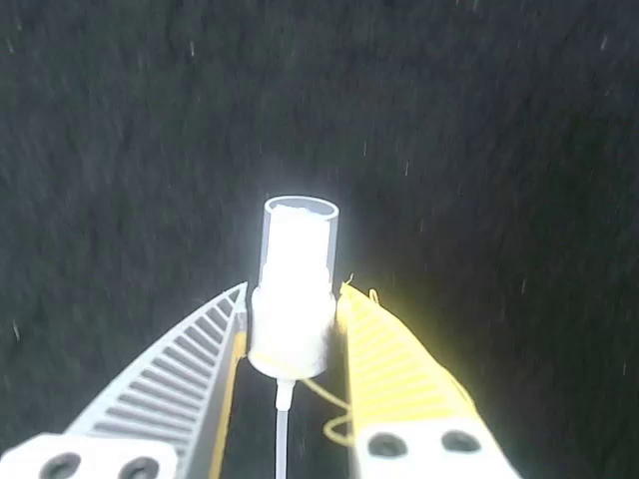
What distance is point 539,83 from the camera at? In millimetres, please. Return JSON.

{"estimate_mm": 149}

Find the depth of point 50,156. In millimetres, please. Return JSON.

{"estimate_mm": 149}

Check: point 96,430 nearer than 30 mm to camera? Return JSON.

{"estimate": false}

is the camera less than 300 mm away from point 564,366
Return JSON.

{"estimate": true}

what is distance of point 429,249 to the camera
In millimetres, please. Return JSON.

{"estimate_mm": 154}

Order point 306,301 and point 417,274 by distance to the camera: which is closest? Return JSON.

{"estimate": "point 306,301"}

